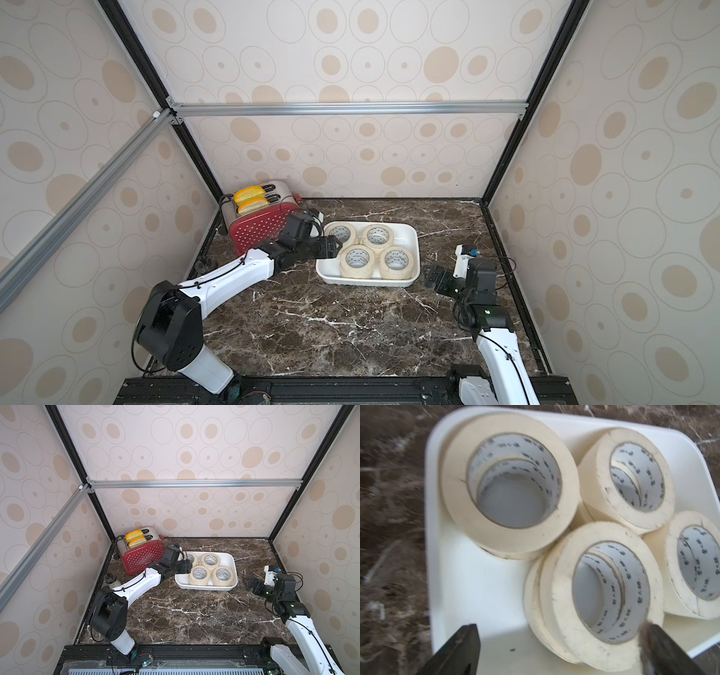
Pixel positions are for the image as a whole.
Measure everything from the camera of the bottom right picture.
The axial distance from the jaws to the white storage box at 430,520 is 77 millimetres.
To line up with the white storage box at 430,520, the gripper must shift left.
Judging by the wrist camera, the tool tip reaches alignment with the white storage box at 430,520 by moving up.
